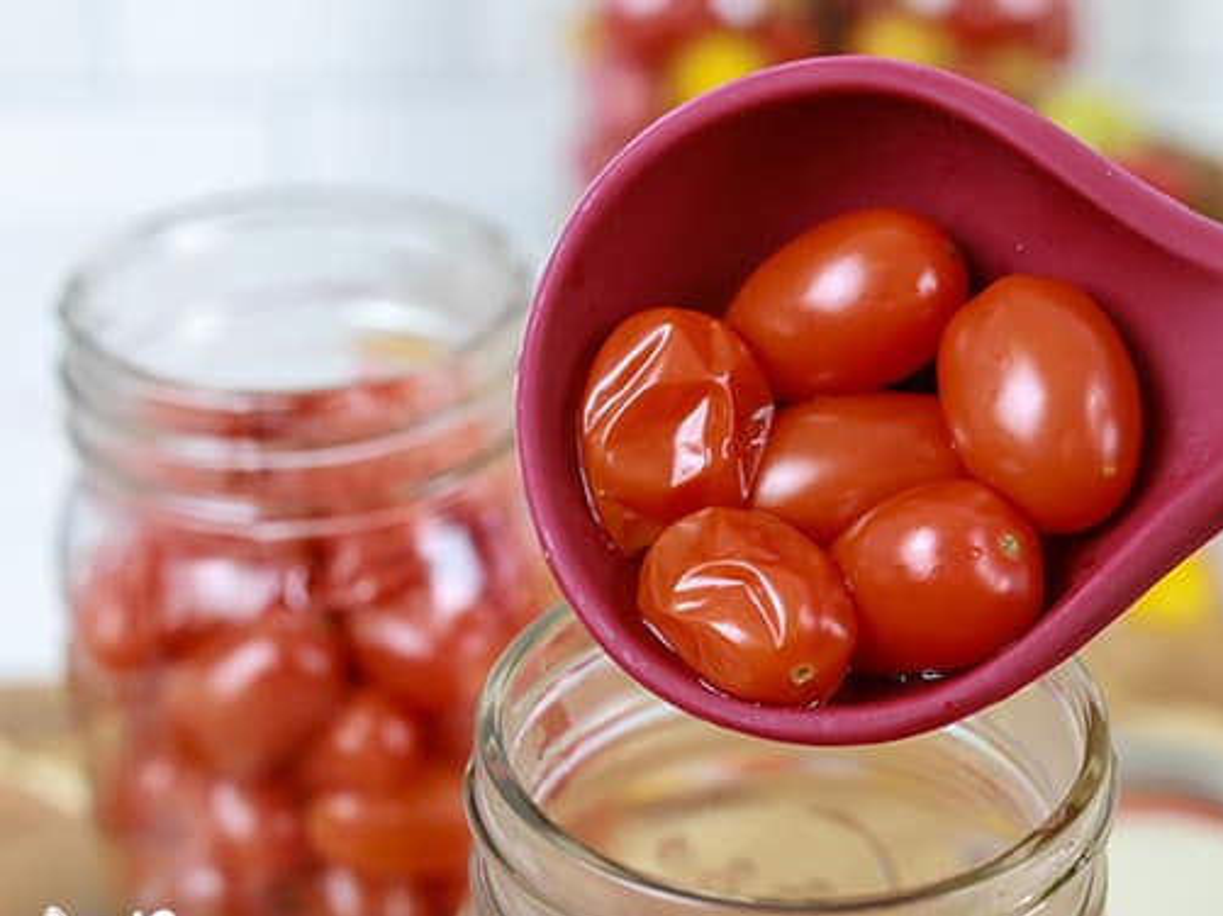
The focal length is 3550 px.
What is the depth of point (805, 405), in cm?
42.2
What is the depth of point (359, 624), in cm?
50.9
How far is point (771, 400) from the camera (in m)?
0.425
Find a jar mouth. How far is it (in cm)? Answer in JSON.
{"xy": [1029, 849], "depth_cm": 39.7}
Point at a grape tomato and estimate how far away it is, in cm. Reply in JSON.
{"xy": [671, 422], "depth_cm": 41.0}
